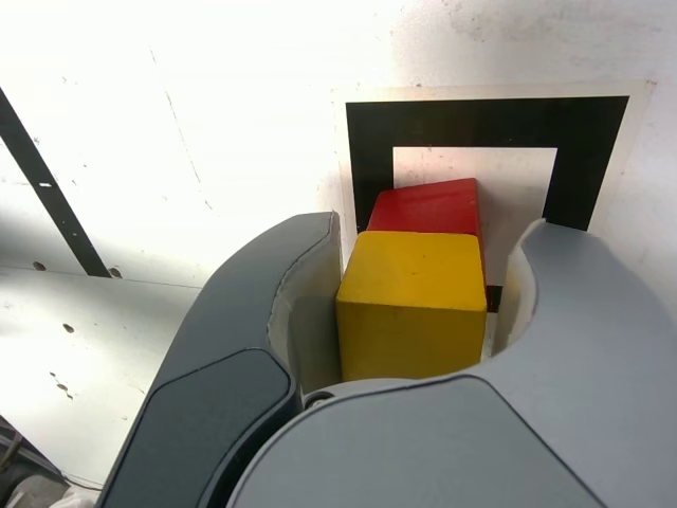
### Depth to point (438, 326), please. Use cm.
10.8 cm

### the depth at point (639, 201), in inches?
6.2 in

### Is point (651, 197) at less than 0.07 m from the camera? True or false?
false

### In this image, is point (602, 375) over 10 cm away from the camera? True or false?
false

